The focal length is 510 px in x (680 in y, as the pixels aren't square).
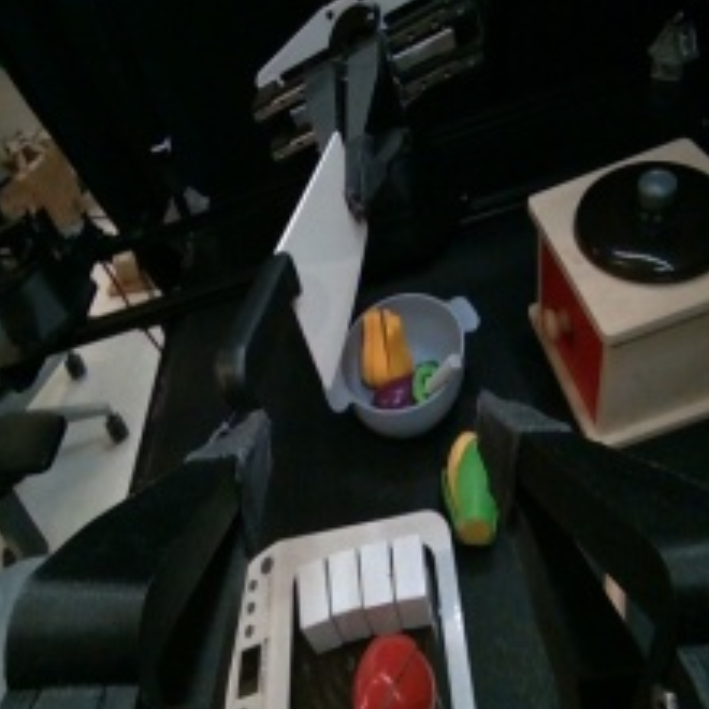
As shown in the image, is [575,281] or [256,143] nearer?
[575,281]

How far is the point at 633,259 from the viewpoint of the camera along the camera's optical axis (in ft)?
1.254

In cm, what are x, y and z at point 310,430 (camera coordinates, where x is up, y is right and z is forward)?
(-6.0, -4.6, 53.0)

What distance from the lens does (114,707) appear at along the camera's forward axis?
68 millimetres

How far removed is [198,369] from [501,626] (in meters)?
0.424

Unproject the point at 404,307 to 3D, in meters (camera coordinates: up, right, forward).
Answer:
(0.036, 0.052, 0.527)

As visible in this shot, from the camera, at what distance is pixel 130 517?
0.290ft

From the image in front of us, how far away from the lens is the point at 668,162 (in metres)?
0.427

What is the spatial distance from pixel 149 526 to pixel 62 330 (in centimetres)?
75.3

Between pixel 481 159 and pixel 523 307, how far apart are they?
0.761 ft

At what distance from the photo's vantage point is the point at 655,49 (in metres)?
0.727

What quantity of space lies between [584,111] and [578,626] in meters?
0.746

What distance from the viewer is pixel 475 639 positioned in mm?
378

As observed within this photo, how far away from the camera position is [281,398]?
567mm

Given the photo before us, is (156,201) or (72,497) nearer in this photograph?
(156,201)

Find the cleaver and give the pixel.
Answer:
(317, 230)

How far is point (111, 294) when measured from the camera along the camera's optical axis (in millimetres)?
2061

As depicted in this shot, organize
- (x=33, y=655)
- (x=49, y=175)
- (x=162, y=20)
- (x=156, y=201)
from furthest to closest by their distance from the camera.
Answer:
1. (x=49, y=175)
2. (x=156, y=201)
3. (x=162, y=20)
4. (x=33, y=655)
